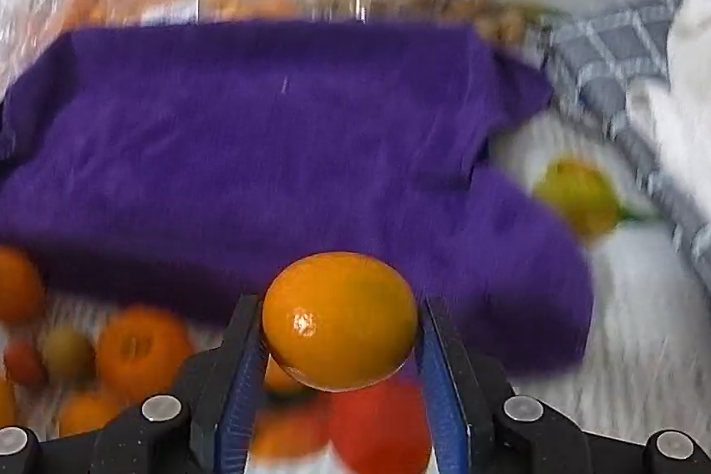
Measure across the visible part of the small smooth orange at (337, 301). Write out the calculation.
Real span ≈ 3.0 cm
Edges: (331, 252), (349, 389)
Span in pixels = sqrt((349 - 331)^2 + (389 - 252)^2) = 138 px
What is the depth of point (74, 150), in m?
0.311
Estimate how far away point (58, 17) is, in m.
0.385
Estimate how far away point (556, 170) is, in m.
0.278
